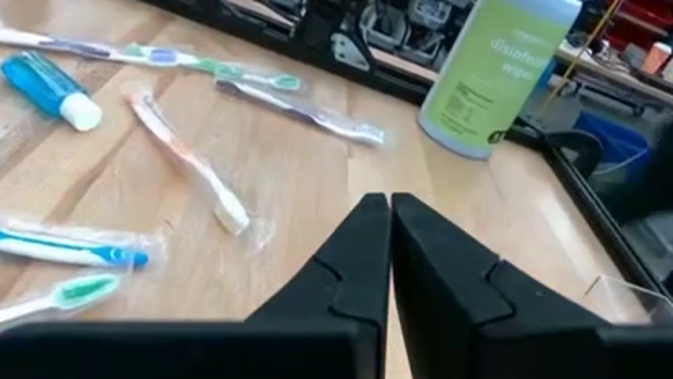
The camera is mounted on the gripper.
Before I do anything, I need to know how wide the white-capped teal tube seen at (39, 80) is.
Approx. 3.1cm
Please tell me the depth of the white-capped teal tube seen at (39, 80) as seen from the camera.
Approx. 40.1cm
